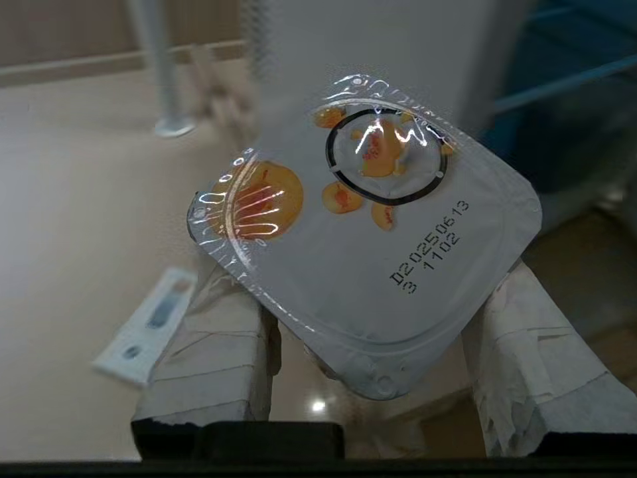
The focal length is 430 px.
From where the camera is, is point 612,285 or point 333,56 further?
point 612,285

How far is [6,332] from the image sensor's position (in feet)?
1.358

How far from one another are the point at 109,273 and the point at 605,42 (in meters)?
0.602

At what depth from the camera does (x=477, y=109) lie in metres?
0.253

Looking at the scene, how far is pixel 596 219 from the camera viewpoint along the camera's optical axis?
55.2 cm

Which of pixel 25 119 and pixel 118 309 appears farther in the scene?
pixel 25 119

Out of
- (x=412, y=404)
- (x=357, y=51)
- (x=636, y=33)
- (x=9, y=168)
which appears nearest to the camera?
(x=357, y=51)

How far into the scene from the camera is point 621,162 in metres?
0.510

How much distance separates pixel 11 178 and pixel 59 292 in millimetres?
216

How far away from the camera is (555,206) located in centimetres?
49.2

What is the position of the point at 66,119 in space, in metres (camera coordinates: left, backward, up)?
(0.376, -0.644, 0.177)

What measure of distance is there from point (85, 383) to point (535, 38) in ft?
2.071

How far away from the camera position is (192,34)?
0.757m

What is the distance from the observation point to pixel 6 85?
68.9 cm

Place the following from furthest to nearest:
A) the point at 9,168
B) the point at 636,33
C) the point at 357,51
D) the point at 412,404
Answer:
the point at 9,168, the point at 636,33, the point at 412,404, the point at 357,51

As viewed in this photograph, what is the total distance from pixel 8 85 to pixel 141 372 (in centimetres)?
58.0

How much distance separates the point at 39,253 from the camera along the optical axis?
1.571ft

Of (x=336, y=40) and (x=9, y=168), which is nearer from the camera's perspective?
(x=336, y=40)

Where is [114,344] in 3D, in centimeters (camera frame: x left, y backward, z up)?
(19.2, -40.6, -9.9)

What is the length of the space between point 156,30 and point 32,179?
0.247m

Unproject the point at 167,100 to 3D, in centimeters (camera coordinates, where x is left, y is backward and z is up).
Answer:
(21.1, -60.4, 19.3)

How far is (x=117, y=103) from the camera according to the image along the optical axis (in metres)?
0.679

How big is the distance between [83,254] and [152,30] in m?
0.288
